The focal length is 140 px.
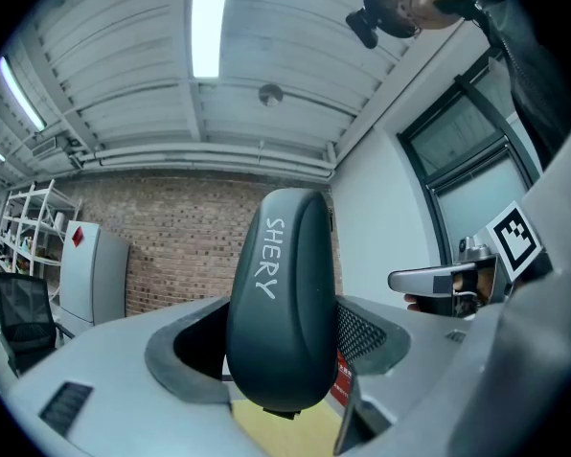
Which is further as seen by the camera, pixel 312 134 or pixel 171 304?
pixel 312 134

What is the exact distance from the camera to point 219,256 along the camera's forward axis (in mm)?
1477

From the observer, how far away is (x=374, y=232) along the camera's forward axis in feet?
4.523

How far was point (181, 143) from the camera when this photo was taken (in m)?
1.237

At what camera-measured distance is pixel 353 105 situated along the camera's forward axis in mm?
1250

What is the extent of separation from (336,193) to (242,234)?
145.6 centimetres

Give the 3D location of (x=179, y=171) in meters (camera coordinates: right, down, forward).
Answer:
(-1.405, -0.766, 1.579)

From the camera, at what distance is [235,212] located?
1663 millimetres

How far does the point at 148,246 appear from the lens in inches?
48.83

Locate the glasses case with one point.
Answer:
(284, 301)

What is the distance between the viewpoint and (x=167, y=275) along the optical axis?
1.238 metres

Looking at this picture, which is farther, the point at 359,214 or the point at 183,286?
the point at 359,214

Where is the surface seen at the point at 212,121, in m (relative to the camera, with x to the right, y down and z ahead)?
(-0.866, -1.283, 1.364)

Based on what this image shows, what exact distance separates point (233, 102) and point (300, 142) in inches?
39.23

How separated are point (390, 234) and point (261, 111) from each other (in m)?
1.847

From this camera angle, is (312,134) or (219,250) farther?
(312,134)

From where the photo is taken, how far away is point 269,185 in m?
1.910

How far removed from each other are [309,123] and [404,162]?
1147 millimetres
